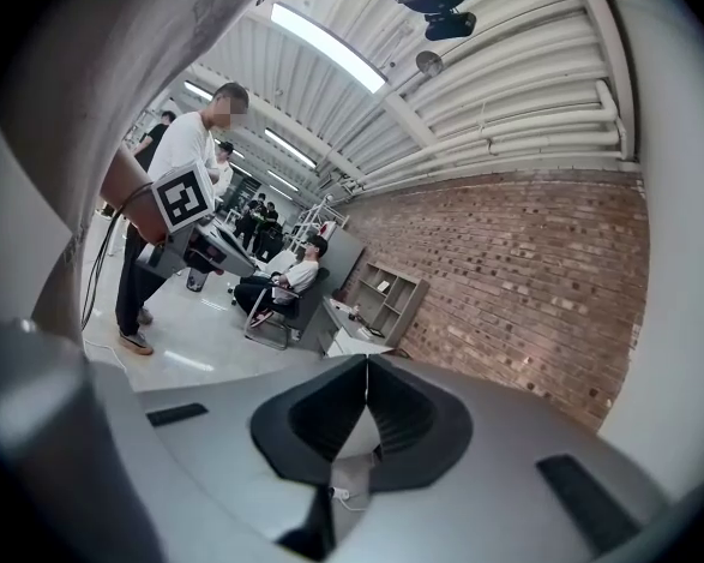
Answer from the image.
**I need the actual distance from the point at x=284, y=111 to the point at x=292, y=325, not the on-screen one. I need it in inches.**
143.3 inches

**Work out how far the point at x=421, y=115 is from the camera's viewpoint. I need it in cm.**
145.4 centimeters

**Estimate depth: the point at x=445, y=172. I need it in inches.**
63.6 inches

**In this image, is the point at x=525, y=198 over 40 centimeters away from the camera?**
yes

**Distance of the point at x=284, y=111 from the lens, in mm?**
2400 millimeters

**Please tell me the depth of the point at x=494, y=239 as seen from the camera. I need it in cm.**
107.4 centimeters

